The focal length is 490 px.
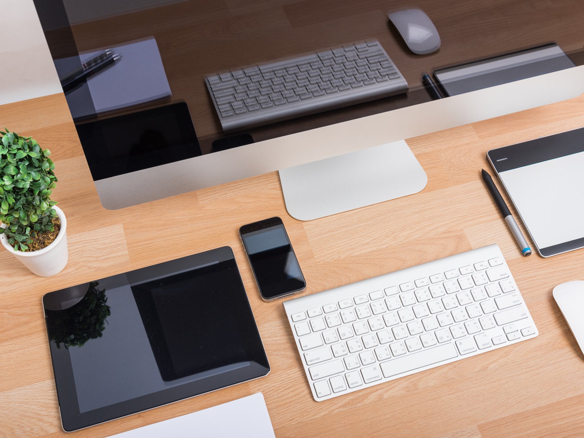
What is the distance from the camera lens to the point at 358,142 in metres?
0.69

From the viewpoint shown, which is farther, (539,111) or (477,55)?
(539,111)

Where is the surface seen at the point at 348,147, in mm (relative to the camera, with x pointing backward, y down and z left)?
(-689, -102, -80)

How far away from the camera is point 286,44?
57 centimetres

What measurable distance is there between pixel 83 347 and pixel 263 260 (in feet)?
0.86

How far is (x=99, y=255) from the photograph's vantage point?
71 cm

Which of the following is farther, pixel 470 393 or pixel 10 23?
pixel 10 23

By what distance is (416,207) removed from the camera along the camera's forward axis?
29.9 inches

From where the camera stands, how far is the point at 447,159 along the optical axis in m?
0.80

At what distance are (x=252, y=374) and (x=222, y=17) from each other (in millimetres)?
430

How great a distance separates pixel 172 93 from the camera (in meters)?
0.56

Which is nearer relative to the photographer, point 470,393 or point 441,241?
point 470,393

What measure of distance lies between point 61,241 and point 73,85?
0.24 metres

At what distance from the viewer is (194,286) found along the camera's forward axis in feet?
2.25

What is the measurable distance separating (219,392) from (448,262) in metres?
0.36

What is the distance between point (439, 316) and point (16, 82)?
856mm

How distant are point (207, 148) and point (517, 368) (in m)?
0.49

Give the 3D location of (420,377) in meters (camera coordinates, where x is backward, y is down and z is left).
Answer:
(-0.63, 0.21, -0.17)

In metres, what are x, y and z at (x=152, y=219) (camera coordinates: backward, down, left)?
(-0.75, 0.00, 0.21)

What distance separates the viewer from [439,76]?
664 mm

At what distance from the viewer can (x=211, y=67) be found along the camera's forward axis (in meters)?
0.56
